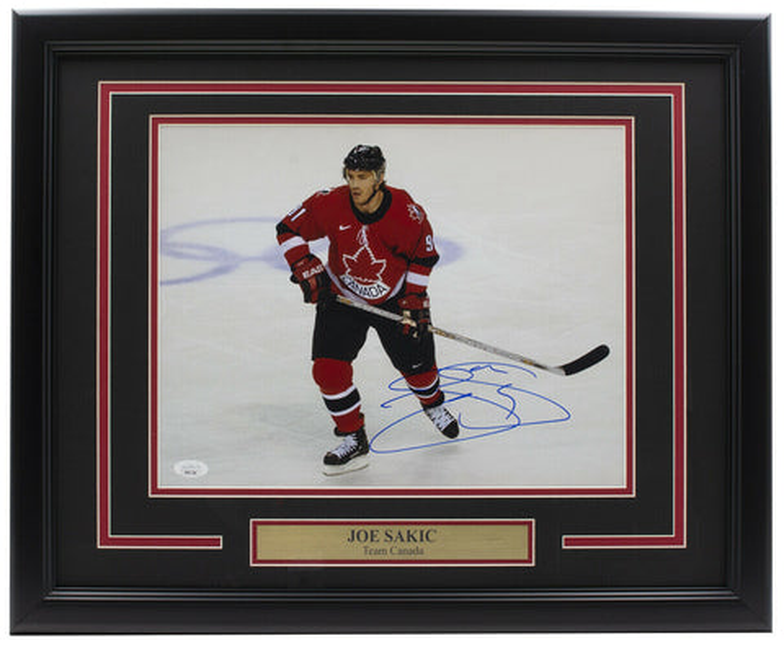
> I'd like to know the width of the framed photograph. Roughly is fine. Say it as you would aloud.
fifty-five centimetres
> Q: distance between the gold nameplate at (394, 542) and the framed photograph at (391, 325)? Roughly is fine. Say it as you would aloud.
sixteen centimetres
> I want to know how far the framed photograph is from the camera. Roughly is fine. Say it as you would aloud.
sixty-six centimetres
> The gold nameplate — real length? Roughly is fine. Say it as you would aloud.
twenty-one centimetres
